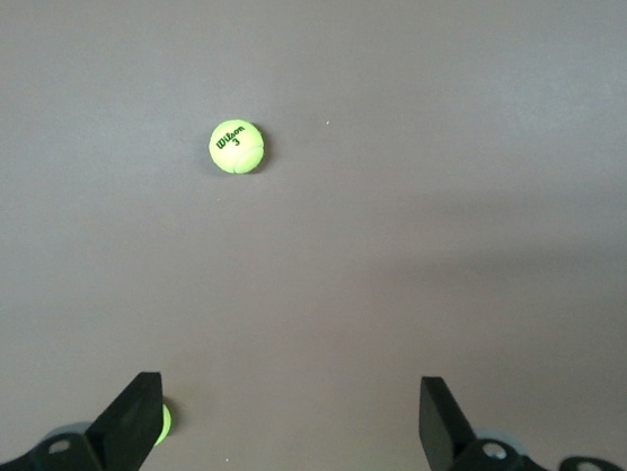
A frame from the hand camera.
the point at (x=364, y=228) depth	61.2 centimeters.
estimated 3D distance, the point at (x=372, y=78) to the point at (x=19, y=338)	63.9 centimeters.
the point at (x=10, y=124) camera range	60.3 centimeters.
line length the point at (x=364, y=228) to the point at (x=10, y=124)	51.0 centimeters.
